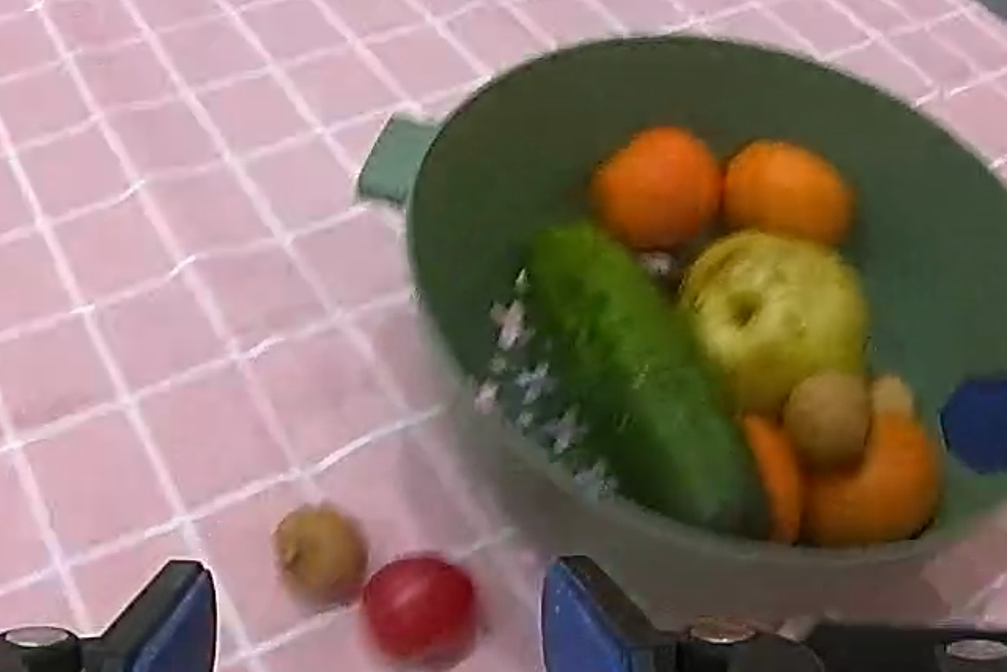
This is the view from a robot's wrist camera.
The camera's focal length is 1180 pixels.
Which sits closer to the frame's right border: the green cucumber or the red tomato at [419, 601]? Answer: The green cucumber
Would a person facing the camera see the red tomato at [419, 601] to the right of the green cucumber? Answer: Yes
If the robot must leave behind whichever item appears nearer the top of the photo, which of the green cucumber or the red tomato at [419, 601] does it take? Answer: The red tomato
